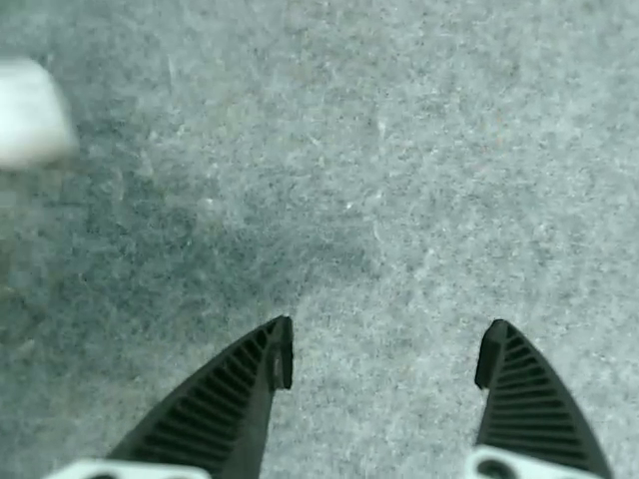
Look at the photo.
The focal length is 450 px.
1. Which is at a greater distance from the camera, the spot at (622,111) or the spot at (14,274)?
The spot at (622,111).
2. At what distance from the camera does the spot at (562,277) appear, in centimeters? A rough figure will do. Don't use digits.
Eighteen centimetres.
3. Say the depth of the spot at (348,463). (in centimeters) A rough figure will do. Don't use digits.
Seventeen centimetres.
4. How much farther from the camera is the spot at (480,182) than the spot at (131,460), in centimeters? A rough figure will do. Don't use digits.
Eleven centimetres.
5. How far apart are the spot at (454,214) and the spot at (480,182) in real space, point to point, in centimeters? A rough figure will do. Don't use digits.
Two centimetres.
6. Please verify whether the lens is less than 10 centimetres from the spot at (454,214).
No.
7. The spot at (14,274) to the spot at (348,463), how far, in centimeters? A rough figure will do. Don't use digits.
Fourteen centimetres.
